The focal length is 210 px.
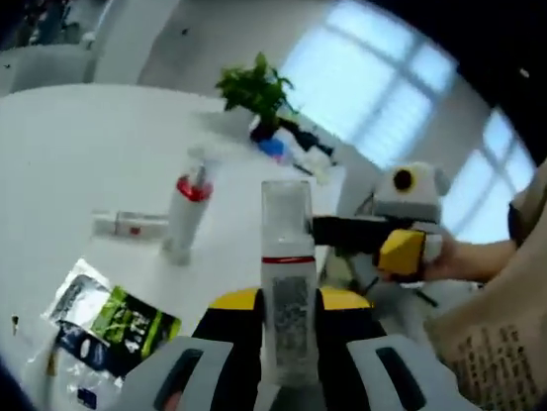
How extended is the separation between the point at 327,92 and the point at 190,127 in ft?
5.60

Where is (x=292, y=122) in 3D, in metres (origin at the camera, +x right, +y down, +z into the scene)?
(0.104, -0.468, 1.119)

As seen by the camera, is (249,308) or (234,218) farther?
(234,218)

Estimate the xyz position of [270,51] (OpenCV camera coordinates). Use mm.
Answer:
(-49, -1699, 1883)

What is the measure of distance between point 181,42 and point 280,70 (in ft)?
5.18

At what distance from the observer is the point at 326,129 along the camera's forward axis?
2.04 m

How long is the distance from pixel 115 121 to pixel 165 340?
609 mm

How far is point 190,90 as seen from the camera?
7.512 ft

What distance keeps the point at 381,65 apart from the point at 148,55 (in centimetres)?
322.4

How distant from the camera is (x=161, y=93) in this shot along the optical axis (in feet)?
2.94

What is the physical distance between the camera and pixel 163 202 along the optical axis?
0.36 metres

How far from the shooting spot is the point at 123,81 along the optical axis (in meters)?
1.86

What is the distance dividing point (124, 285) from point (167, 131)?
21.43 inches

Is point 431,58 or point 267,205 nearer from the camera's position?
point 267,205

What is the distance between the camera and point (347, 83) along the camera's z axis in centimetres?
180.3

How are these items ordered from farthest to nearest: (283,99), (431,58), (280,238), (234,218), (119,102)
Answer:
(431,58)
(283,99)
(119,102)
(234,218)
(280,238)

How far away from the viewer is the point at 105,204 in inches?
10.63

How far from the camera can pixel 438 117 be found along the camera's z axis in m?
1.58

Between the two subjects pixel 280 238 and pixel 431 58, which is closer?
pixel 280 238

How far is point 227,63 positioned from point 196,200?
2524 millimetres

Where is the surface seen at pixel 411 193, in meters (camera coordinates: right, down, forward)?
(0.142, -0.011, 0.182)

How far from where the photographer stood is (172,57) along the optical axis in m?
2.15

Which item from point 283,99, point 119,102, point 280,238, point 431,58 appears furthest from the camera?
point 431,58
